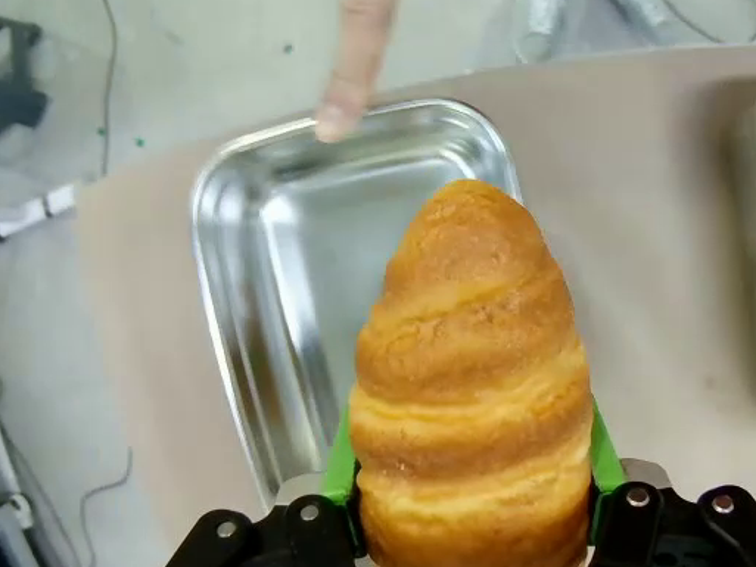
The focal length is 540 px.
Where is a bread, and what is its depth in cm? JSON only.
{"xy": [470, 401], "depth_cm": 9.9}
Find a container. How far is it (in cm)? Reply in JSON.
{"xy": [294, 265], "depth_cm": 24.9}
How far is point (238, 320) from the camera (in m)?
0.215
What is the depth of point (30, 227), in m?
1.163
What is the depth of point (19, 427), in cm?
121.9
